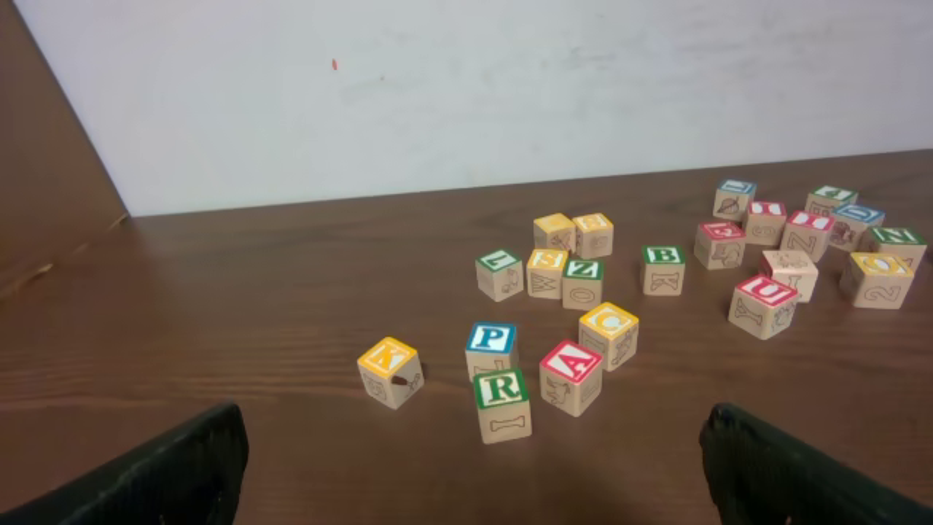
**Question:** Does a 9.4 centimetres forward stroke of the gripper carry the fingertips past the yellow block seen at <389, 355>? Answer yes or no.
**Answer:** No.

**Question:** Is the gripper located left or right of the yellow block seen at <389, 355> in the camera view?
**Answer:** Right.

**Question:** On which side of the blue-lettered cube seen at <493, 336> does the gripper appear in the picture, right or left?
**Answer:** Left.

